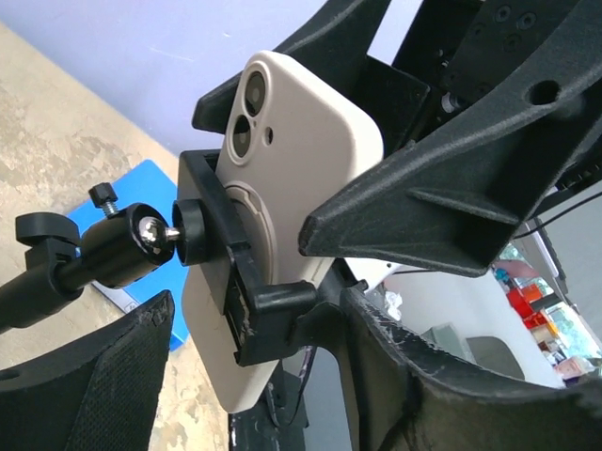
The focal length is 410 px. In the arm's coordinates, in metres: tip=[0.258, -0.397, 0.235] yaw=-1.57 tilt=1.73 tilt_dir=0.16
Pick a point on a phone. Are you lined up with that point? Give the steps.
Phone: pixel (301, 141)
Spot straight below the gripper: (260, 297)
Offset right in the image ≈ -0.029 m, ignoring height (the point only appears right of the landing spot because of the viewpoint)
Offset up in the image ≈ 0.016 m
Image right, in the arm's axes = (cos(yaw), sin(yaw)) = (cos(-1.57), sin(-1.57)) = (0.001, -1.000)
Image up, in the arm's axes = (-sin(yaw), cos(yaw)) = (1.000, 0.001)
Move = offset right · image right + offset up · image up = -0.029 · (0.001, -1.000) + 0.016 · (1.000, 0.001) = (0.016, 0.029) m
Target = tip + move = (0.258, -0.397) + (0.016, 0.029) = (0.274, -0.368) m
Distance to move = √(0.016² + 0.029²) = 0.033 m
Lined up (within 0.02 m)? 0.033 ≥ 0.02, so no
